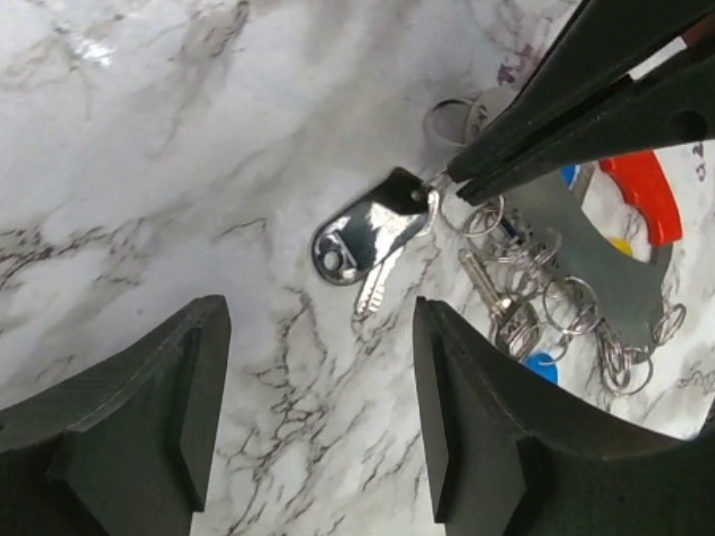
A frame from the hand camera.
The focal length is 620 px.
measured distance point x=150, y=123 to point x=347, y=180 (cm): 6.6
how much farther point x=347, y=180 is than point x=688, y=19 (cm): 8.9
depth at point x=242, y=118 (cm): 18.7
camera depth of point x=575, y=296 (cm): 26.8
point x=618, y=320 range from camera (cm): 28.4
